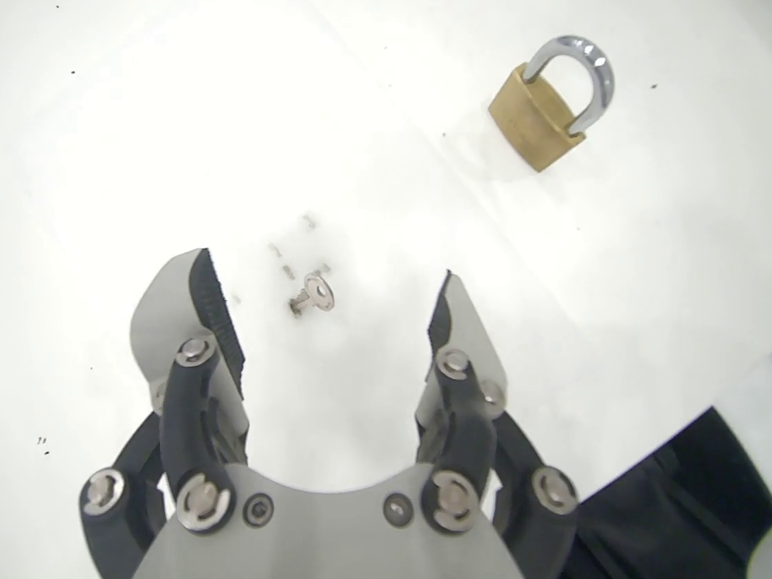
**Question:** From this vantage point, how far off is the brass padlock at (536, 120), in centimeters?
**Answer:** about 14.9 cm

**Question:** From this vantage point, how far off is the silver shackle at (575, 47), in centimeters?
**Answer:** about 11.3 cm

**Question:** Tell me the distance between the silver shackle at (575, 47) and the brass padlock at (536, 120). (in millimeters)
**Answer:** about 38 mm

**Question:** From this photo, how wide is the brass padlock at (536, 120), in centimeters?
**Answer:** about 3.9 cm

